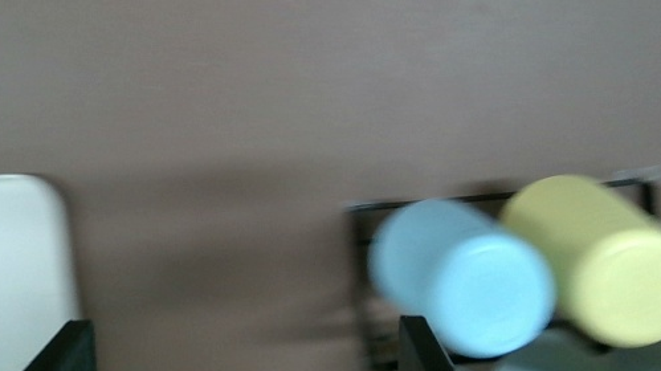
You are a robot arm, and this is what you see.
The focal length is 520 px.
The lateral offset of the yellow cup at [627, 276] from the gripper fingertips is one hundred seventy-two millimetres to the right.
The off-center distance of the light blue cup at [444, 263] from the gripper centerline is eighty-seven millimetres to the right.
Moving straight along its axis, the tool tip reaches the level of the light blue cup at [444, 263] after seventy-eight millimetres.
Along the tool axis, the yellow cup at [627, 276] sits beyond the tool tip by seventy-four millimetres.
